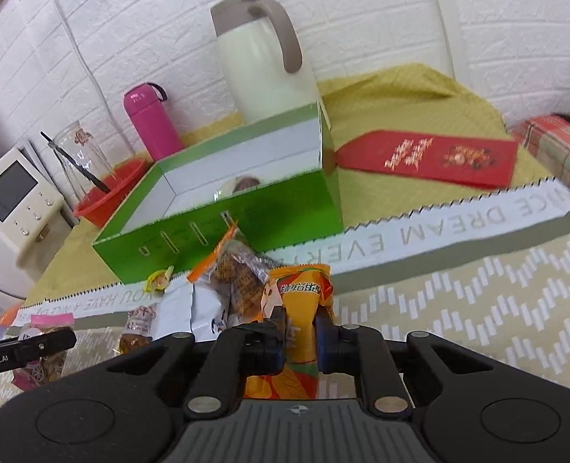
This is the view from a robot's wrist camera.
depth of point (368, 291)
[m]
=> about 0.221 metres
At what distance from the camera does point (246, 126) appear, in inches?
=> about 16.9 inches
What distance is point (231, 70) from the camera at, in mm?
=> about 414 millimetres
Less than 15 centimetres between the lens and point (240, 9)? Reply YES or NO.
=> NO
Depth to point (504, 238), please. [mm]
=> about 201 millimetres
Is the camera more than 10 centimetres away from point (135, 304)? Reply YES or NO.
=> YES
